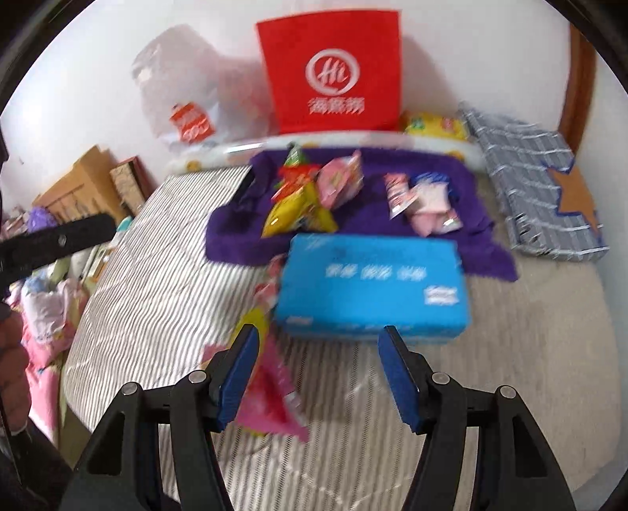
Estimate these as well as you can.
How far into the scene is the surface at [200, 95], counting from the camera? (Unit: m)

Close to 0.332 meters.

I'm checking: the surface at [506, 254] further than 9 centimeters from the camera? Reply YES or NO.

YES

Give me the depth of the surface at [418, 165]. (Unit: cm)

The depth is 34.5 centimeters.

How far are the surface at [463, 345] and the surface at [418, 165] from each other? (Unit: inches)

My estimate is 10.9 inches.

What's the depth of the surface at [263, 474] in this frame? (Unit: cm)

I'd estimate 14.5 centimeters.

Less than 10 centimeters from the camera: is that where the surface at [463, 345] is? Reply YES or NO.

NO

